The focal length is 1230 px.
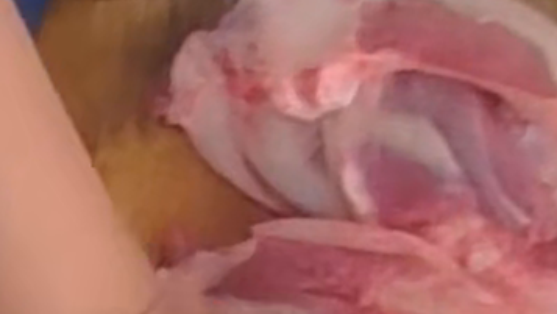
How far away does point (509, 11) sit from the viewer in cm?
48.3

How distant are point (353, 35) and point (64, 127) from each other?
0.430 feet

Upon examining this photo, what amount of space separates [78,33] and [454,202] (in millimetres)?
169

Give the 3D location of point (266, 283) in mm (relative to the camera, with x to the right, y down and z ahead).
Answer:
(-4, 46, 449)

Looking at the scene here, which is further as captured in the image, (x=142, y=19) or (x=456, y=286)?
(x=142, y=19)

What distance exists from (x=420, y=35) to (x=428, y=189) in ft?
0.192

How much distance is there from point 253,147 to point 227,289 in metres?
0.059

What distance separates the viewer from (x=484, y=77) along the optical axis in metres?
0.453

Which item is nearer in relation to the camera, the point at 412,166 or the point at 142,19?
the point at 412,166

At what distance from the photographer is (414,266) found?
0.450 m

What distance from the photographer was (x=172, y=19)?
0.503m

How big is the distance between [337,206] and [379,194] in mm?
18

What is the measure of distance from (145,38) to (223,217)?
8.5 cm

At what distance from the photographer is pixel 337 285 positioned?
1.462 feet

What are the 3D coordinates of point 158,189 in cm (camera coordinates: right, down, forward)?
(-4.6, 1.3, 48.0)

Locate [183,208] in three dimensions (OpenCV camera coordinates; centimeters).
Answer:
(-3.6, 2.0, 47.7)

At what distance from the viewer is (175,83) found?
0.483 m

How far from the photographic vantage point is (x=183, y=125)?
48.5cm

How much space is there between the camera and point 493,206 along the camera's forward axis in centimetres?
45.1

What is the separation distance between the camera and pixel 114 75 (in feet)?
1.654
